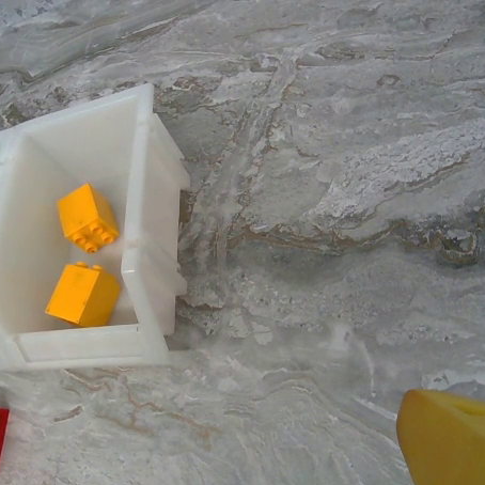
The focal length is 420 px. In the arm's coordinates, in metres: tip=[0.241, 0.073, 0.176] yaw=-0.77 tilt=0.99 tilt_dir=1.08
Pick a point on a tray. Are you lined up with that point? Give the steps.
Tray: at (92, 348)
Spot straight below the gripper: (310, 451)
Offset right in the picture ≈ -0.119 m
Offset up in the picture ≈ 0.061 m
Picture right, in the arm's axes = (cos(yaw), sin(yaw)) = (cos(-0.77), sin(-0.77)) = (0.718, -0.696)
Picture up, in the arm's axes = (-sin(yaw), cos(yaw)) = (0.696, 0.718)
Move = offset right × picture right + offset up × picture up = -0.119 × (0.718, -0.696) + 0.061 × (0.696, 0.718) = (-0.043, 0.127) m
Goal = tip + move = (0.241, 0.073) + (-0.043, 0.127) = (0.198, 0.200) m
Distance to move = √((-0.043)² + 0.127²) = 0.134 m
Lined up (within 0.02 m)? 0.134 ≥ 0.02, so no
